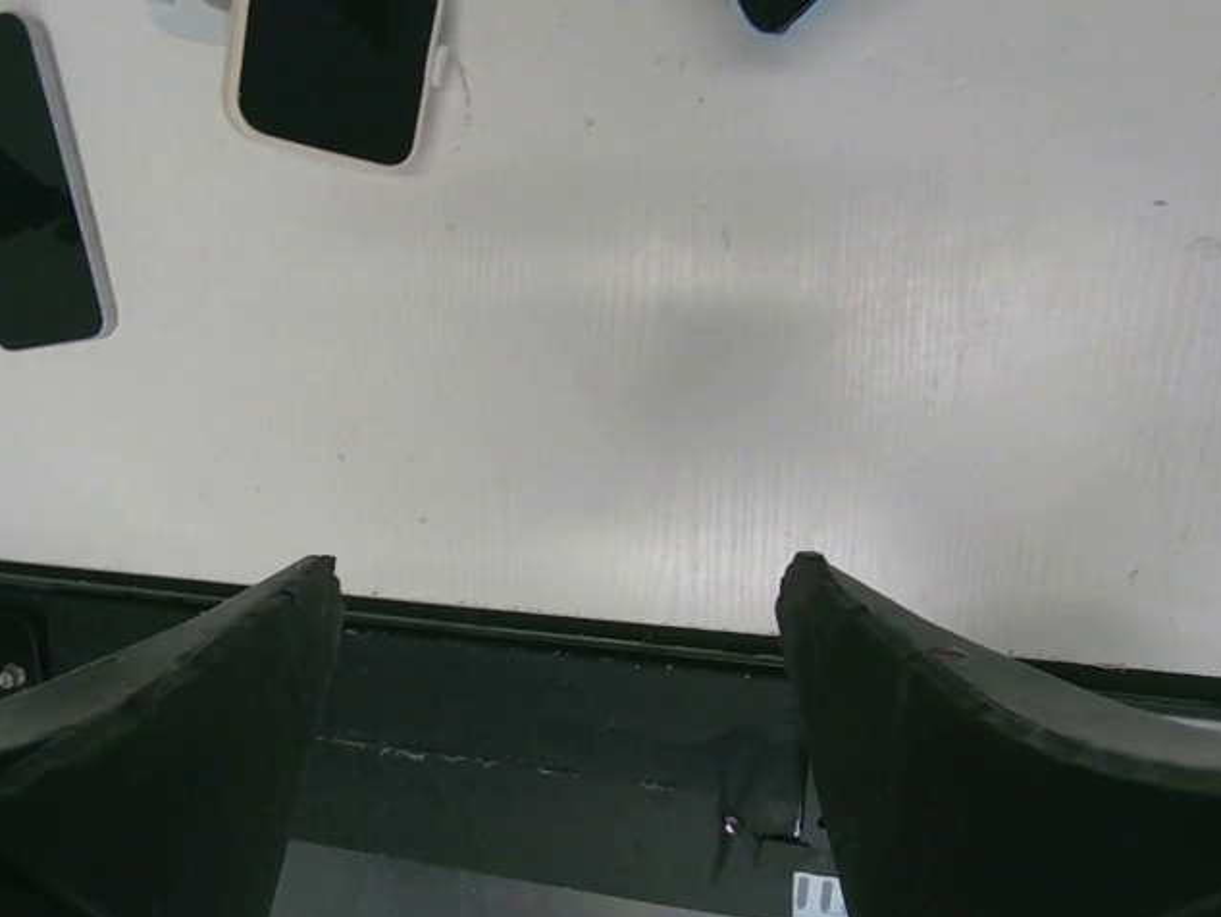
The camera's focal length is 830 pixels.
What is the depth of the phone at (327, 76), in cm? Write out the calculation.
Physical span ≈ 7.6 cm
Endpoints: (226, 66), (427, 86)
Span in pixels = sqrt((427 - 226)^2 + (86 - 66)^2) = 202 px
Distance from the camera = focal length * physical span / span in pixels = 830 * 7.6 / 202 = 31.2 cm
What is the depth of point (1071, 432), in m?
0.321
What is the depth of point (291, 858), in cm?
45.6
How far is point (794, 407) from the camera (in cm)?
34.1
